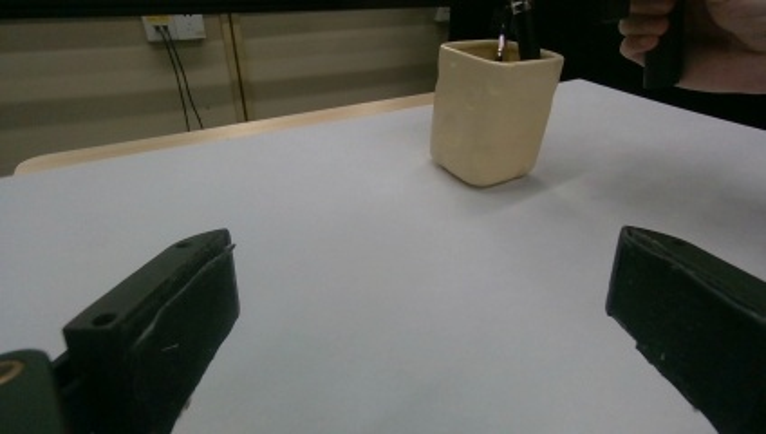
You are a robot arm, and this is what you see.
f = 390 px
Would the cup go between two walls 18 cm apart? Reply YES or NO. YES
Estimate the distance between the camera and the cup. Report lengths in centimeters. About 29.7 cm.
